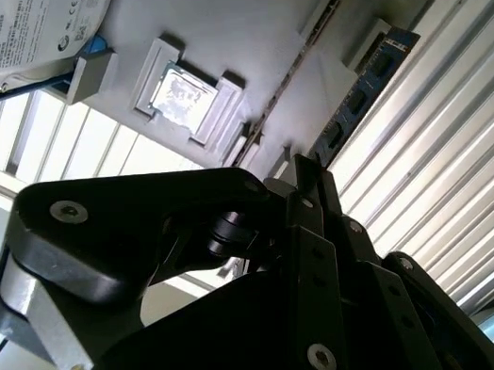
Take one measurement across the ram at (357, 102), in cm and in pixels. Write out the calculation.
True size: about 5.8 cm
Edge pixels: (319, 159), (406, 30)
Size in the image = sqrt((406 - 319)^2 + (159 - 30)^2) = 156 px
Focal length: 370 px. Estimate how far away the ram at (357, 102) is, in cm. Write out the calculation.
Depth = focal length * true size / size in the image = 370 * 5.8 / 156 = 13.8 cm
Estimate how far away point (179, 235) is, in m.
0.093
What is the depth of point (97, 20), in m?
0.228
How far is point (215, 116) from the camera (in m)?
0.264
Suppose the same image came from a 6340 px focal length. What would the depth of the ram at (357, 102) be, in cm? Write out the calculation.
Depth = focal length * true size / size in the image = 6340 * 5.8 / 156 = 235.7 cm
